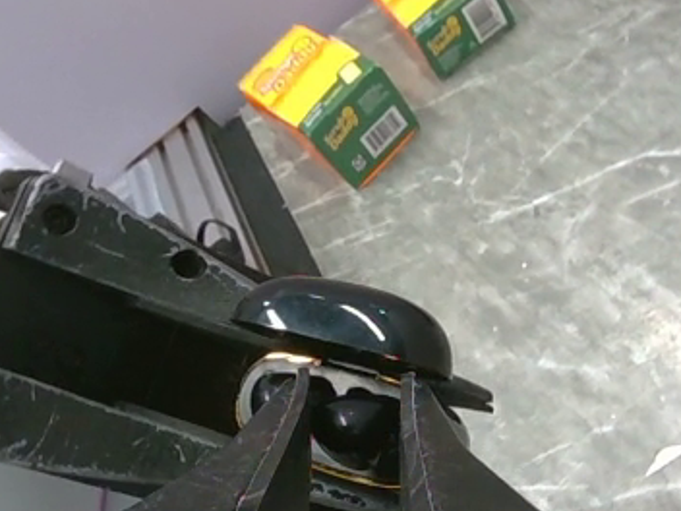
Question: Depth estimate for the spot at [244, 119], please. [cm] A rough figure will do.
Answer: 73 cm.

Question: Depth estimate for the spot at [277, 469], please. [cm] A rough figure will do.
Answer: 10 cm.

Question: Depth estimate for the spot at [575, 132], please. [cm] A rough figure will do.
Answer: 50 cm.

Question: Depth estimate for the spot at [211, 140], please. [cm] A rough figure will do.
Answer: 75 cm.

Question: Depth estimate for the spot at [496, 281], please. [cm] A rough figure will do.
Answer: 47 cm.

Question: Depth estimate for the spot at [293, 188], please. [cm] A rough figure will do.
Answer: 63 cm.

